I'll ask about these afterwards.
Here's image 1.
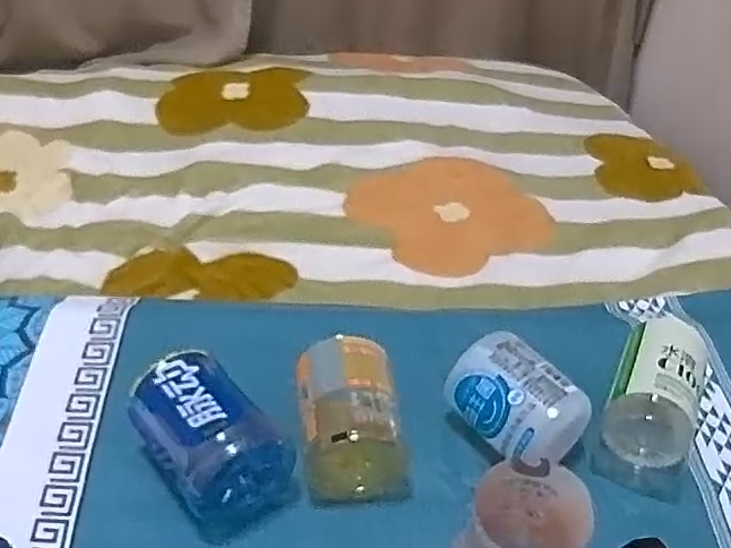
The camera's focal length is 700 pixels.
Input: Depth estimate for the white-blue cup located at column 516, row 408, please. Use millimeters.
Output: About 390 mm
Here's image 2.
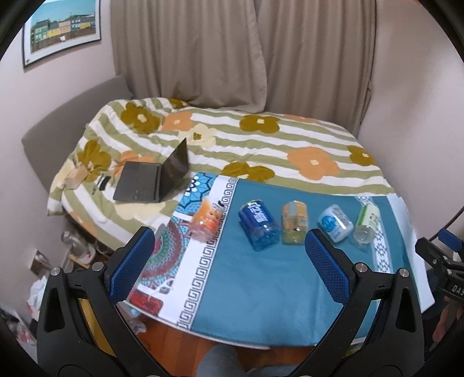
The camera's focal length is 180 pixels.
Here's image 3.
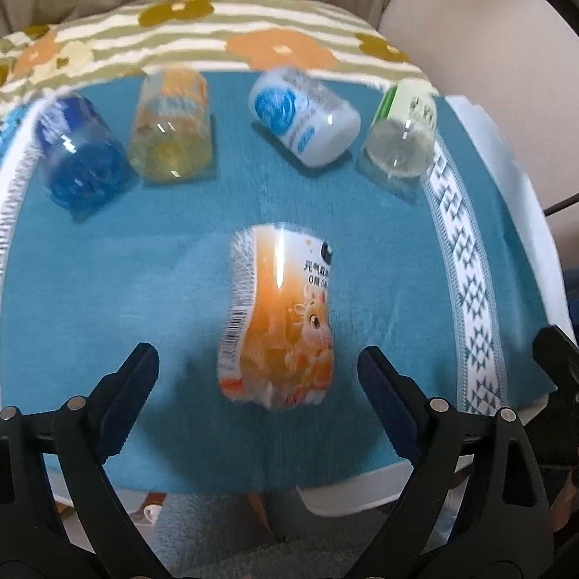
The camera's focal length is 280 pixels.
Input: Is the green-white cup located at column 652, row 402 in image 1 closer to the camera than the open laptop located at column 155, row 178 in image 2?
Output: Yes
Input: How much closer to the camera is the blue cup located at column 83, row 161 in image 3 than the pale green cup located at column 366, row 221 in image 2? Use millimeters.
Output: 183 mm
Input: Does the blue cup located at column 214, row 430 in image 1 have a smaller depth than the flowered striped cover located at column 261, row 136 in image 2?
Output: Yes
